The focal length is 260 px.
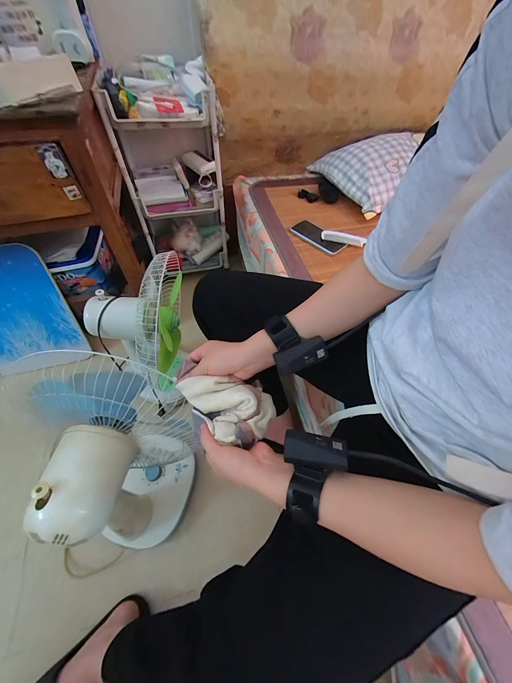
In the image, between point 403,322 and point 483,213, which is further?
point 403,322

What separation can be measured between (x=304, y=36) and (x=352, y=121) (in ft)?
0.925

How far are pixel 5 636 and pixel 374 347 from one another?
36.13 inches

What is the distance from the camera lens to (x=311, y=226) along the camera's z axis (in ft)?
2.649

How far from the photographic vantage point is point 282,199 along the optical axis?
90.7 centimetres

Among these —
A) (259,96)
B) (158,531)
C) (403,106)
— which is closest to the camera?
(158,531)

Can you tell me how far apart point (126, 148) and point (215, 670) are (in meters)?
1.104

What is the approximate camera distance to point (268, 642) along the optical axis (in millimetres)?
289

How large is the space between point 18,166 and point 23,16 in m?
0.387

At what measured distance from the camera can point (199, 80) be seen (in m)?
0.717

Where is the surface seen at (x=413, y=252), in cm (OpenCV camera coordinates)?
(16.2, -9.2, 26.9)

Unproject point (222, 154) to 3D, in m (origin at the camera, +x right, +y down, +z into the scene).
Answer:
(-0.114, -0.630, 0.885)

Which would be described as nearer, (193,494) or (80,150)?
(80,150)

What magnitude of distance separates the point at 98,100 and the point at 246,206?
1.444 ft

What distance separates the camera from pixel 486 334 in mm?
218

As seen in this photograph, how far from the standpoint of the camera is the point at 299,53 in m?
0.759

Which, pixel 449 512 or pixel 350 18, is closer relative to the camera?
pixel 449 512

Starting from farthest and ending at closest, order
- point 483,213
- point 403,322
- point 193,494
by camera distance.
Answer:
point 193,494 → point 403,322 → point 483,213

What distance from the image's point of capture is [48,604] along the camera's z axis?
57.8cm

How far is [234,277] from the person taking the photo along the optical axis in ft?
1.780

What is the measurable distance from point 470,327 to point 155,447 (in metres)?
0.705

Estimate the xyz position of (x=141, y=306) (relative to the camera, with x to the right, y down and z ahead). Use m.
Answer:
(-0.280, -0.085, 0.637)

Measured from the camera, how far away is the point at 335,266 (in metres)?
0.701
